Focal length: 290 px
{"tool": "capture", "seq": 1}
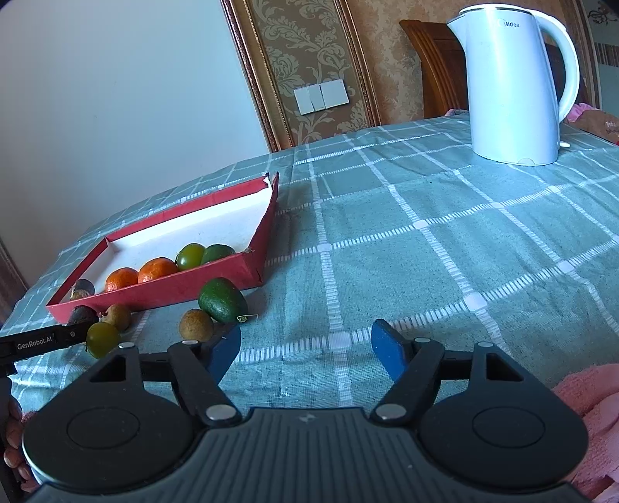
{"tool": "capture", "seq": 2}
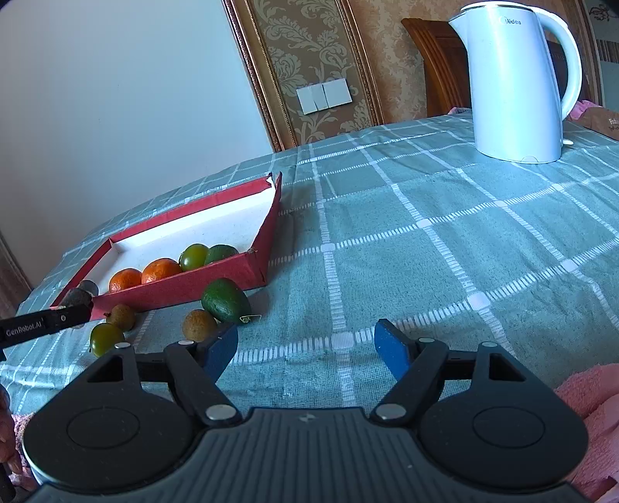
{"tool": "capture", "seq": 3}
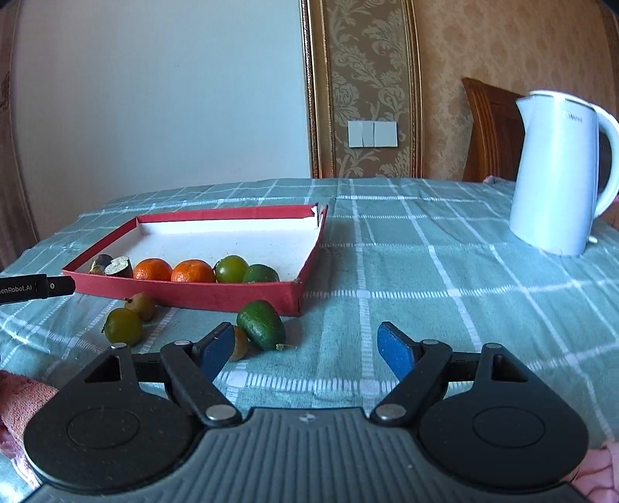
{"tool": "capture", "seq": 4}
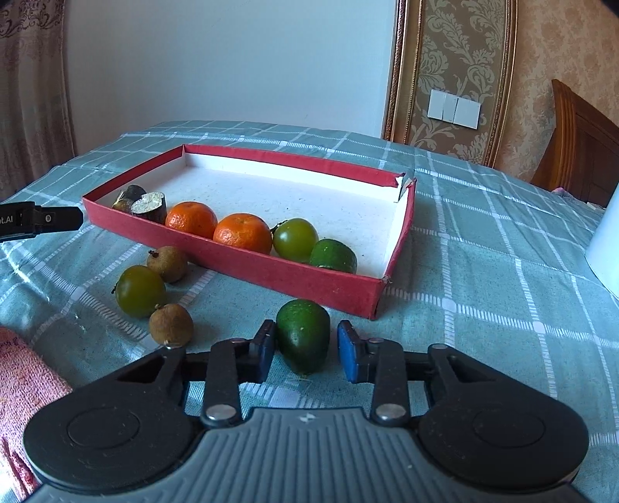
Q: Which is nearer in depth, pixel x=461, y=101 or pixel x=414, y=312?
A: pixel x=414, y=312
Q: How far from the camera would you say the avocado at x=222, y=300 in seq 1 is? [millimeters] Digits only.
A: 197
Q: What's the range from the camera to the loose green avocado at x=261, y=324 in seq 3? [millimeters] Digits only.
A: 203
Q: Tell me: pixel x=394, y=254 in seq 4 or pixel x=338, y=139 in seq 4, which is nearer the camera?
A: pixel x=394, y=254 in seq 4
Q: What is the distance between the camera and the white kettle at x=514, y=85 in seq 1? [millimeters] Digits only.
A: 252
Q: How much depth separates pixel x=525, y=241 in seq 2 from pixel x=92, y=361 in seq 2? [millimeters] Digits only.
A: 29
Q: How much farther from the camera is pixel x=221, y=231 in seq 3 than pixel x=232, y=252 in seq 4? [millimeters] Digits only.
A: 229
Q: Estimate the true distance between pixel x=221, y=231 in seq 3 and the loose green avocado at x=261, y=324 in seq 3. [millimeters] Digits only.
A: 250
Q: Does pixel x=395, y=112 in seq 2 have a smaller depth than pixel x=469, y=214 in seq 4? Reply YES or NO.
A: NO
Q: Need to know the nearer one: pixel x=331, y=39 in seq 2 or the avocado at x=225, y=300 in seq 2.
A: avocado at x=225, y=300 in seq 2
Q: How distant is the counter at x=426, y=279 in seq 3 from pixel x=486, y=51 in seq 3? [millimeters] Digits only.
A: 1245
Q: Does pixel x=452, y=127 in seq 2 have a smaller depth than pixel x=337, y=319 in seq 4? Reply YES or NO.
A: NO
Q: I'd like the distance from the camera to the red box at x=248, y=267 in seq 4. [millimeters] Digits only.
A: 193
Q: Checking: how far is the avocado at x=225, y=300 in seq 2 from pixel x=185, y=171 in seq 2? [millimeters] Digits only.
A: 844
